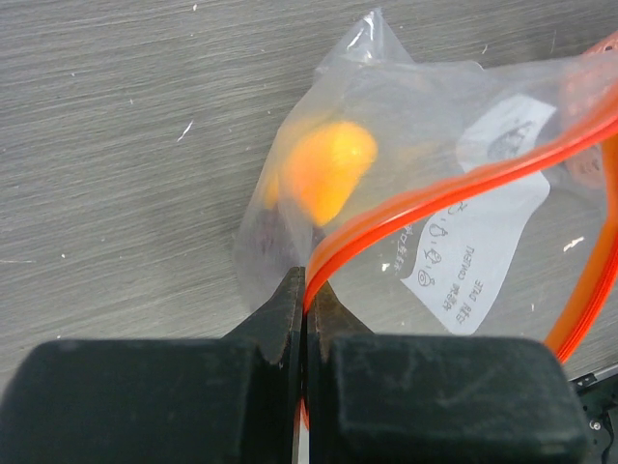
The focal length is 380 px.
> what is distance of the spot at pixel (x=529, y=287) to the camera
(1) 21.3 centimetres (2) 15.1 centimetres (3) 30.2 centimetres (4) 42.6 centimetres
4
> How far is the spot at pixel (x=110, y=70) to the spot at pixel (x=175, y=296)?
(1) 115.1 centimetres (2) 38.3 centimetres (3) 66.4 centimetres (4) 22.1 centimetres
4
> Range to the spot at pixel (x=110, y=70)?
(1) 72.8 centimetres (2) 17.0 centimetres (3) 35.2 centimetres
3
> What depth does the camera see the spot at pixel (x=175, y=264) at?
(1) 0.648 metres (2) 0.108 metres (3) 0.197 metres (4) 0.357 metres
4
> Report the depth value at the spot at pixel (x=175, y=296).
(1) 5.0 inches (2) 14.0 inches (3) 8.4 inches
2
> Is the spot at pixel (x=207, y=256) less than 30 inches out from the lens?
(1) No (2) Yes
2
